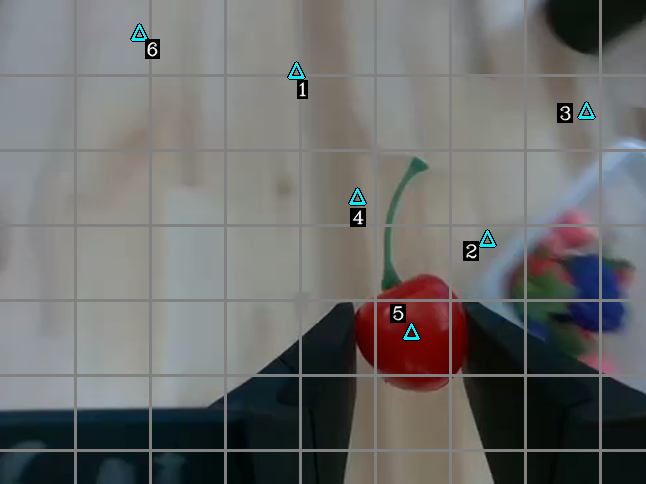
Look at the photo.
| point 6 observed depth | 307mm |
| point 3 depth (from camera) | 376mm |
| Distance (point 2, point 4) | 103mm |
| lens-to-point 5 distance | 90mm |
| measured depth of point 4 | 302mm |
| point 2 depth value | 314mm |
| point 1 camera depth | 324mm |
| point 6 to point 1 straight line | 107mm |
